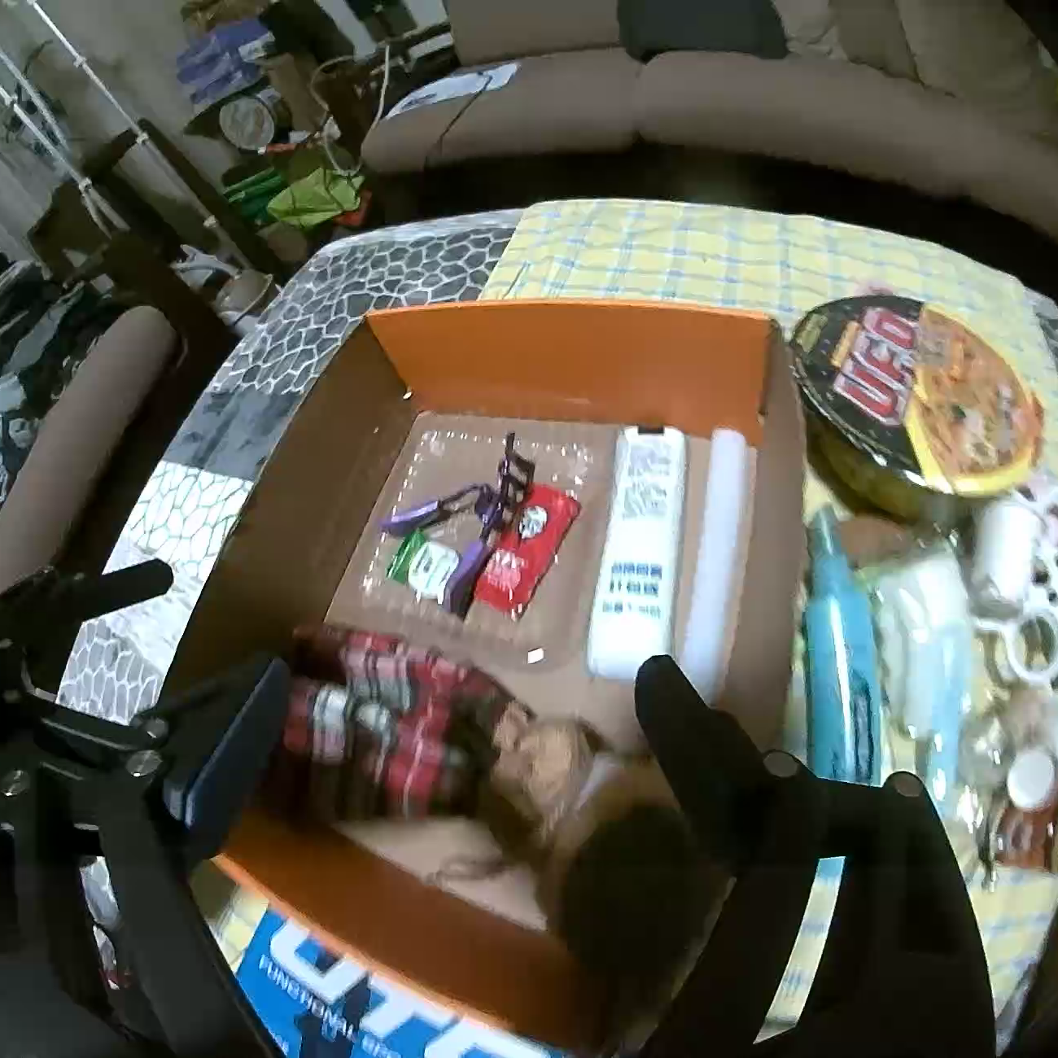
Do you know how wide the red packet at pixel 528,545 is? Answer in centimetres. 3.2 cm
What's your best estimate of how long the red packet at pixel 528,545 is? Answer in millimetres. 76 mm
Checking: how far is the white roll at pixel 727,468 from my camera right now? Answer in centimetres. 24.6 cm
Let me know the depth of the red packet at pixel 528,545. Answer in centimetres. 27.4 cm
